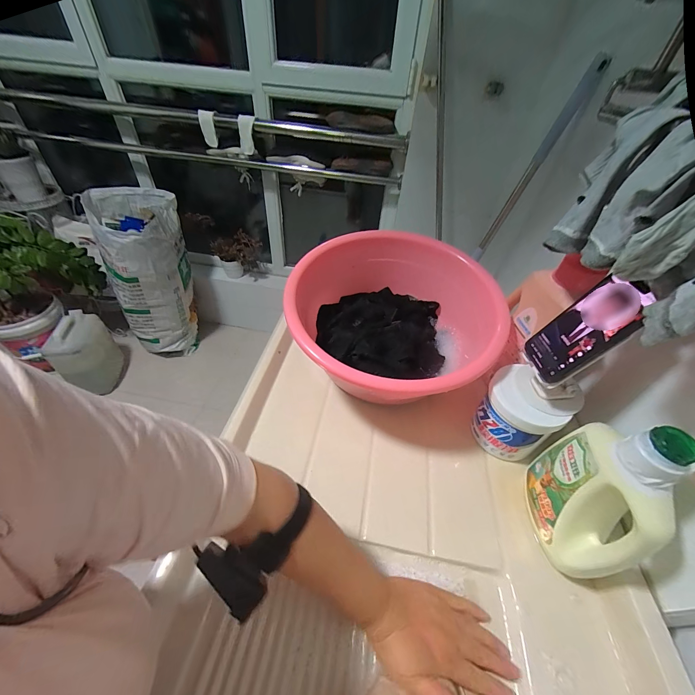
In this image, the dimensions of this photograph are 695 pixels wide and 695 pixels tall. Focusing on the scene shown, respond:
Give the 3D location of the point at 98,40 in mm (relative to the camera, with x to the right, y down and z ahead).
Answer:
(-992, -1227, 1218)

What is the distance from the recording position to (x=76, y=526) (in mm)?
176

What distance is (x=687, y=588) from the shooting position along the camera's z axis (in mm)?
320

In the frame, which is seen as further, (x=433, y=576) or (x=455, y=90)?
(x=455, y=90)

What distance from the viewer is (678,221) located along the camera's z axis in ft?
0.732

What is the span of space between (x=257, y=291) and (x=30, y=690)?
5.674ft

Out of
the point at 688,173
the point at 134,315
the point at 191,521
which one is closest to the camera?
the point at 191,521

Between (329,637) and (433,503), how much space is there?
21.8cm

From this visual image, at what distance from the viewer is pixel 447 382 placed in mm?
427

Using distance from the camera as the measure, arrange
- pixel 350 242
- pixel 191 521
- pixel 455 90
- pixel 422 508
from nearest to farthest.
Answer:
pixel 191 521, pixel 422 508, pixel 350 242, pixel 455 90

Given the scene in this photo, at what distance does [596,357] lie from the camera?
365 millimetres

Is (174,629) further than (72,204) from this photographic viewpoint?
No

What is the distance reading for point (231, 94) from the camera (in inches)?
51.40

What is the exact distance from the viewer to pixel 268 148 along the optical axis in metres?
1.358

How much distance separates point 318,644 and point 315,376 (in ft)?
1.194

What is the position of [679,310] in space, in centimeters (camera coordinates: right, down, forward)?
(26.1, -2.9, 24.0)

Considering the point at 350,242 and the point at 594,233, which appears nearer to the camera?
the point at 594,233

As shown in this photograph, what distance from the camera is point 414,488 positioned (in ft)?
1.585

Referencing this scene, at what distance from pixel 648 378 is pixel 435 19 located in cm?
108.9

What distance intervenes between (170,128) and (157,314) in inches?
33.57

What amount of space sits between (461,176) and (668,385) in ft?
3.869

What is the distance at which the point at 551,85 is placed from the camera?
3.208ft

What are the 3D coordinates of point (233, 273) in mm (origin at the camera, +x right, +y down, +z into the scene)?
(-656, -424, 1753)
